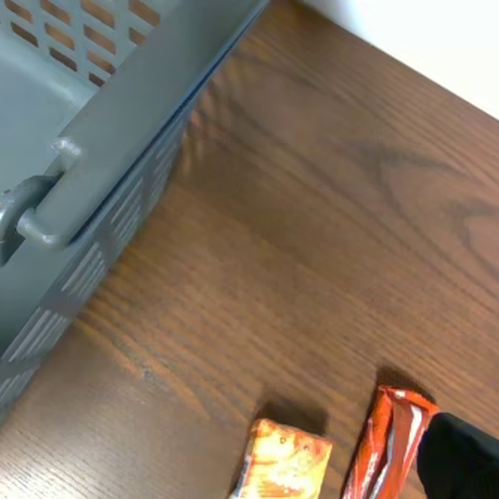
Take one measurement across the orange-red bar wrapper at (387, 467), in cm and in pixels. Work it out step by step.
Physical span ≈ 3.7 cm
Edge pixels: (356, 457), (407, 474)
Span in the image = sqrt((407 - 356)^2 + (474 - 457)^2) = 54 px
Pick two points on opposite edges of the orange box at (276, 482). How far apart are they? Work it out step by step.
Physical span ≈ 5.3 cm
Edge pixels: (243, 472), (318, 495)
Span in the image = sqrt((318 - 243)^2 + (495 - 472)^2) = 78 px
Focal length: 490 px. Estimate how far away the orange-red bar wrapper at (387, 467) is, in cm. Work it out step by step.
Distance = focal length * physical span / span in the image = 490 * 3.7 / 54 = 33.6 cm
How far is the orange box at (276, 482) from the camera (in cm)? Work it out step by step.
Distance = focal length * physical span / span in the image = 490 * 5.3 / 78 = 33.3 cm
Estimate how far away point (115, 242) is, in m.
0.297
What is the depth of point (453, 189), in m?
0.409
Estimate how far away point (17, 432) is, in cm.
35.0
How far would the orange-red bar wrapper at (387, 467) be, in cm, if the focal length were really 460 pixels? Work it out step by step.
Distance = focal length * physical span / span in the image = 460 * 3.7 / 54 = 31.5 cm
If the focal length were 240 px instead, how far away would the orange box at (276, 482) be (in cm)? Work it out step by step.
Distance = focal length * physical span / span in the image = 240 * 5.3 / 78 = 16.3 cm
